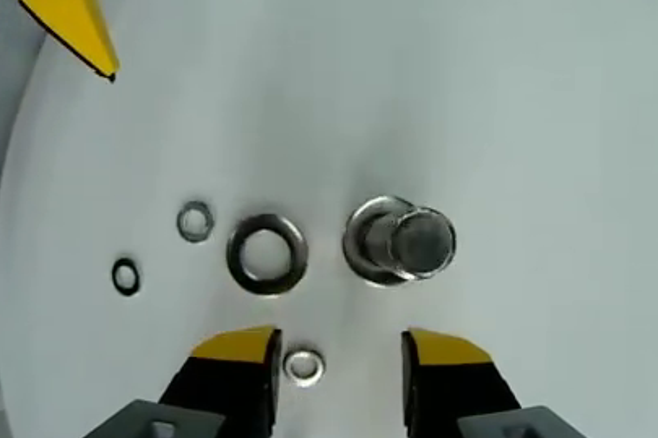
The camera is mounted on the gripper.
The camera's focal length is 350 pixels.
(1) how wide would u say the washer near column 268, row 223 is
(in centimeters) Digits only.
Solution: 3.5
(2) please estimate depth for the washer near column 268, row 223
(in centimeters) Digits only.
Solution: 14.5
